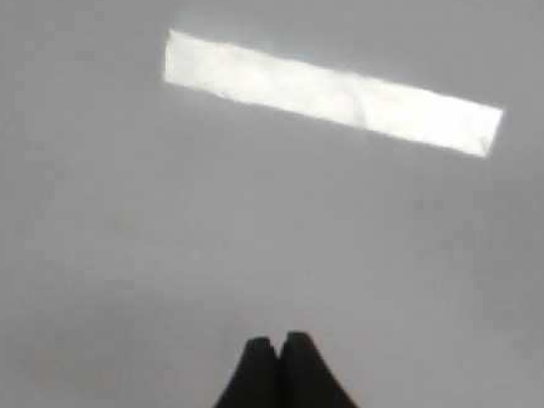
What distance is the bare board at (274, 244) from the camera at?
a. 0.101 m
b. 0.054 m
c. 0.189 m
c. 0.189 m
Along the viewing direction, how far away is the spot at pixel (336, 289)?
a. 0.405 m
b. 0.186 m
b. 0.186 m
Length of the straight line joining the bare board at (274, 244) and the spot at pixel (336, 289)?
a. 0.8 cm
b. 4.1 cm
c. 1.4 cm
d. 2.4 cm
d. 2.4 cm
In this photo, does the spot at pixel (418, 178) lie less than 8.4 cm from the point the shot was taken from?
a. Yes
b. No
b. No
